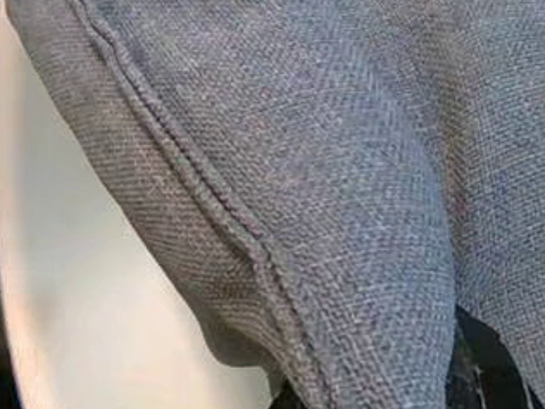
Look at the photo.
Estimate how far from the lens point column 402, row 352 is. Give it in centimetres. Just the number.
7.3

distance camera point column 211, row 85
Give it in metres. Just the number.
0.102

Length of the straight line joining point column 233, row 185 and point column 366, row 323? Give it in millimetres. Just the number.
28

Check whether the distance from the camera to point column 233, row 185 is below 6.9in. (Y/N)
Y.

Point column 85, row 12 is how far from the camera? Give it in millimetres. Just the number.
123

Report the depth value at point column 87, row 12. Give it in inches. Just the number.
4.8

